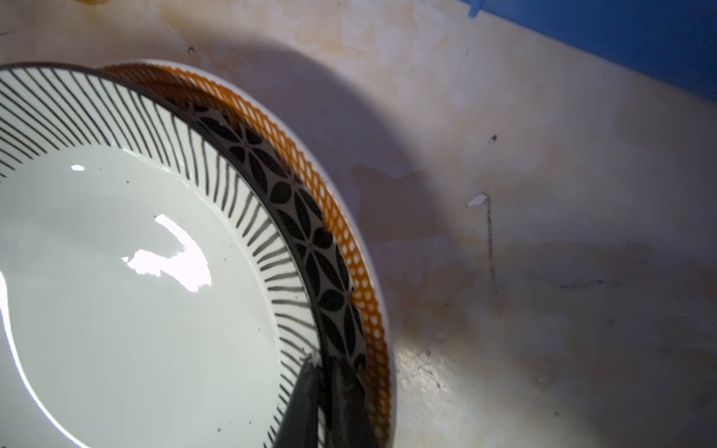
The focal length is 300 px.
The camera sees the spot at <46, 133> at a depth of 10.2 cm.
The camera sees the spot at <490, 429> at a depth of 12.5 cm.
The camera sees the spot at <338, 77> at a depth of 11.6 cm.
